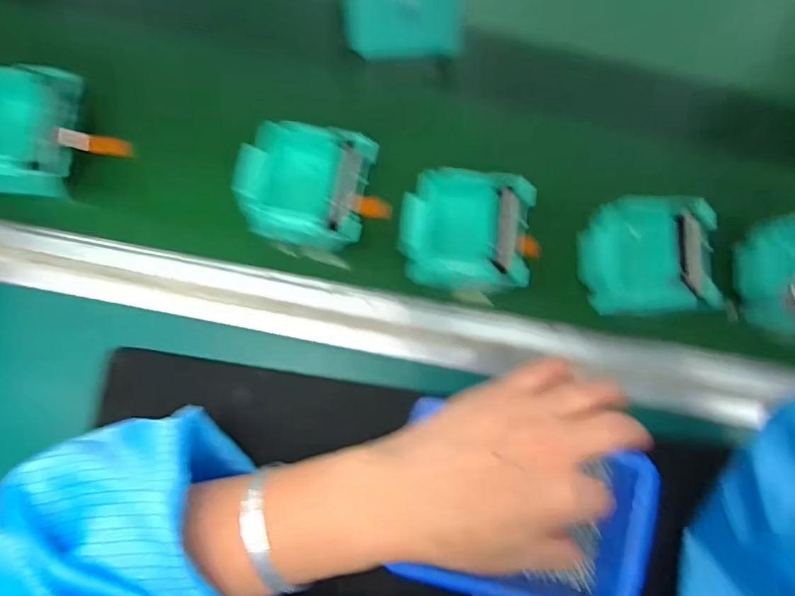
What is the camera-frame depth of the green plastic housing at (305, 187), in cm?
34.8
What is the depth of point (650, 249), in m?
0.342
